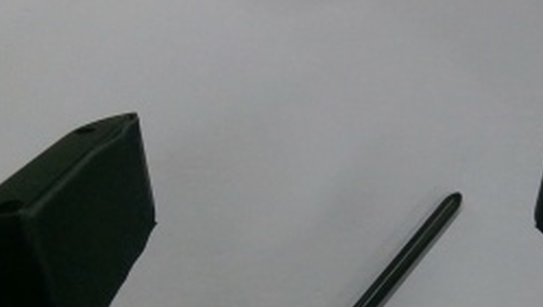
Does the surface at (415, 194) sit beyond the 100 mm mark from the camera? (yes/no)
Yes.

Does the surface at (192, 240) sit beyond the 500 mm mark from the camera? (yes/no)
No.

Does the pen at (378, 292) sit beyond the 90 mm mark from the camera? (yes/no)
Yes.

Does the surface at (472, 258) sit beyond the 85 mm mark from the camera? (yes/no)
Yes.

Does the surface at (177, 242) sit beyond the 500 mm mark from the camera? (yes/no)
No.

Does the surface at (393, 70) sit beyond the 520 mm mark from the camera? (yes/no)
No.

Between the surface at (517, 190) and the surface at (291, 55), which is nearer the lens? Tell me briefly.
The surface at (517, 190), by the look of it.

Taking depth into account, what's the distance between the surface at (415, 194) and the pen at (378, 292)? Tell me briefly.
49 mm or so.

